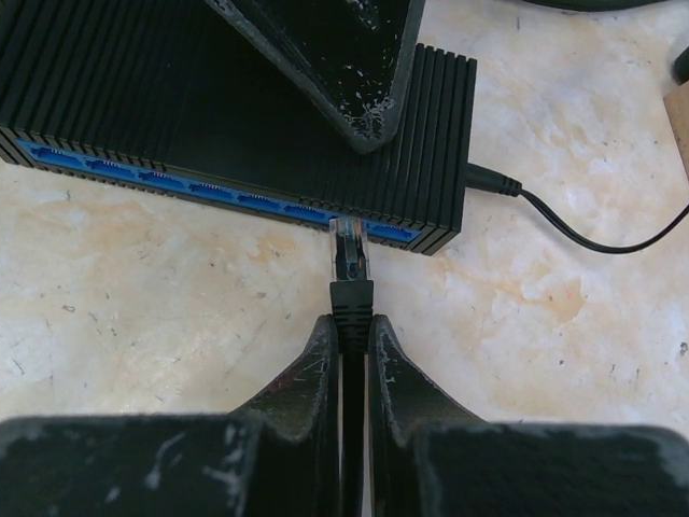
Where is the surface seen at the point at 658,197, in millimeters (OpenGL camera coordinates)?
(140, 27, -198)

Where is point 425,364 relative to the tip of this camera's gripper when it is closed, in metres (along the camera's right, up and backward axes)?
(0.023, -0.015, -0.010)

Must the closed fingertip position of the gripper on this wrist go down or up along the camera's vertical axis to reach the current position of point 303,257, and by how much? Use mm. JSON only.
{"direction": "up", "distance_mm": 22}

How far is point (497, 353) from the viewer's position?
165mm

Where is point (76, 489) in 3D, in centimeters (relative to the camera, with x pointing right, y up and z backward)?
(-1.8, -1.5, -3.2)

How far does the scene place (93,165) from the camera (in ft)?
0.46

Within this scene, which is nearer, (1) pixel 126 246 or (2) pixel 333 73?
(2) pixel 333 73

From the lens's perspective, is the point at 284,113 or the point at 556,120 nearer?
the point at 284,113

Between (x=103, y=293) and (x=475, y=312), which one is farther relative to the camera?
(x=475, y=312)

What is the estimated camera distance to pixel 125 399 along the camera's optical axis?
13.9 cm

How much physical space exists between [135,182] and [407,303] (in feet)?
0.32

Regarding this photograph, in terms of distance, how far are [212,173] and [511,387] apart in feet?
0.41

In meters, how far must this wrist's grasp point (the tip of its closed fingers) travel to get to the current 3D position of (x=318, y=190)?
0.04

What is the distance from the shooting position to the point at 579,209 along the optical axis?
0.615 ft

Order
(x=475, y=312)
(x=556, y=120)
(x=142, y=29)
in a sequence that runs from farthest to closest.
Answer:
(x=556, y=120), (x=475, y=312), (x=142, y=29)

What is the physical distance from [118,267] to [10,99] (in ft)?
0.17

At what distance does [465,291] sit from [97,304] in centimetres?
12.1

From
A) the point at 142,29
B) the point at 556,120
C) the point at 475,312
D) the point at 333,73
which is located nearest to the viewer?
the point at 333,73

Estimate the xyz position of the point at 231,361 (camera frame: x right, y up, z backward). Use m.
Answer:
(-0.035, -0.032, -0.148)

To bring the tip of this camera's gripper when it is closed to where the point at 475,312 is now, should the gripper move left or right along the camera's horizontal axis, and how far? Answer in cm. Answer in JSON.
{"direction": "right", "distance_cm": 4.3}

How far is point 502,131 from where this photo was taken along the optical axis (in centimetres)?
18.9

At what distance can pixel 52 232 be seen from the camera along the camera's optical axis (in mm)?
146

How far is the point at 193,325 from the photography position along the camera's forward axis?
0.485 ft

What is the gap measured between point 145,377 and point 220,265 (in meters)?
0.04

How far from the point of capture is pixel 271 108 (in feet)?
0.46

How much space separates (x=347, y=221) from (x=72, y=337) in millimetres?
88

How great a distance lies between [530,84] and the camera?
0.648 ft
